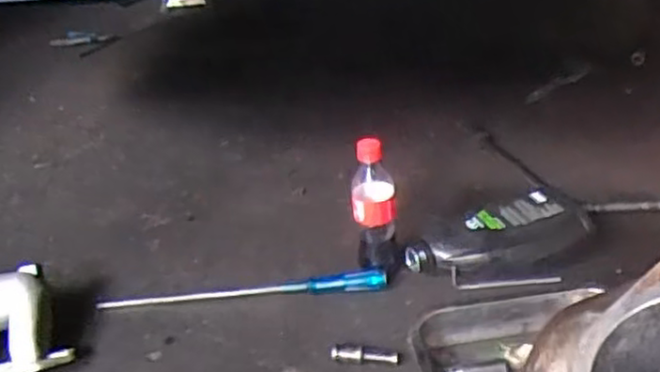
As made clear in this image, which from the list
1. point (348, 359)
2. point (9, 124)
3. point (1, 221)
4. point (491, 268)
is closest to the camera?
point (348, 359)

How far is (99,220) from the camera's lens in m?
1.193

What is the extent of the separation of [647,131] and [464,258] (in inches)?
22.57

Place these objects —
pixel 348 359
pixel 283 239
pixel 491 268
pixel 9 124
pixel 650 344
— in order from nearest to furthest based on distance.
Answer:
pixel 650 344 < pixel 348 359 < pixel 491 268 < pixel 283 239 < pixel 9 124

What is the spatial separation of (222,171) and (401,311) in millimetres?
504

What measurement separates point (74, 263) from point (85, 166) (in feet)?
1.006

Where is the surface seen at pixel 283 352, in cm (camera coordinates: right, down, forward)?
(-5.6, 20.1, 85.6)

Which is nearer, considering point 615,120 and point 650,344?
point 650,344

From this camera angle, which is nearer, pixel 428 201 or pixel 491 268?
pixel 491 268

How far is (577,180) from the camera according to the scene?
1114 millimetres

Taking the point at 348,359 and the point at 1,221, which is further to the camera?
the point at 1,221

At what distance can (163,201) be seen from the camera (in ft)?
3.984

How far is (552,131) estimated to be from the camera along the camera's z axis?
125.6cm

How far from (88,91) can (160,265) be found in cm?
81.5

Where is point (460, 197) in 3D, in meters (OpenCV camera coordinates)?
(0.205, 0.018, 1.119)

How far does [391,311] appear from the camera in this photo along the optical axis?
897 mm

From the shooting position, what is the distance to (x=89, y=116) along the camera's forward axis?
61.35 inches

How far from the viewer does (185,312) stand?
3.102 ft

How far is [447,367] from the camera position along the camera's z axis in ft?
2.605

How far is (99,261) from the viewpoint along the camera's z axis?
1096mm

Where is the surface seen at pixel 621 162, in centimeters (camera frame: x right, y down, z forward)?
(48.2, -4.0, 117.4)

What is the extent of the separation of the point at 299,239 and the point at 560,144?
492 millimetres

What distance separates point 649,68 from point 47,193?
1.158 meters
